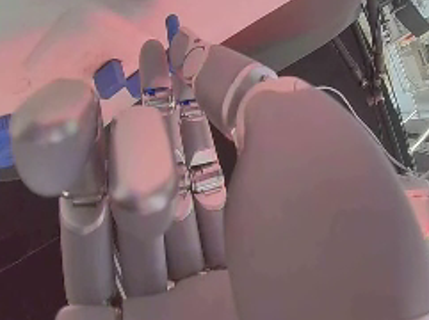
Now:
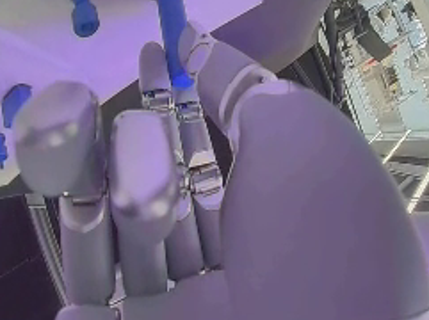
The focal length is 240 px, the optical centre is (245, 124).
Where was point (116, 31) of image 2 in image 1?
[201, 12]
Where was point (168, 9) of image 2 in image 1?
moved
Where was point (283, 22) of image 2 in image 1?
[333, 1]
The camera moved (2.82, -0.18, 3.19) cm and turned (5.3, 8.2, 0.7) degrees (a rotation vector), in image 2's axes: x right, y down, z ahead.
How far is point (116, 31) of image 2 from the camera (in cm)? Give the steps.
Same point in image 1: (201, 12)
Lens distortion: too large to triangulate
Depth ≈ 14.9 cm
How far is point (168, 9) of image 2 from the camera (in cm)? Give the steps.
Same point in image 1: it moved, so can't triangulate
Depth ≈ 12.9 cm
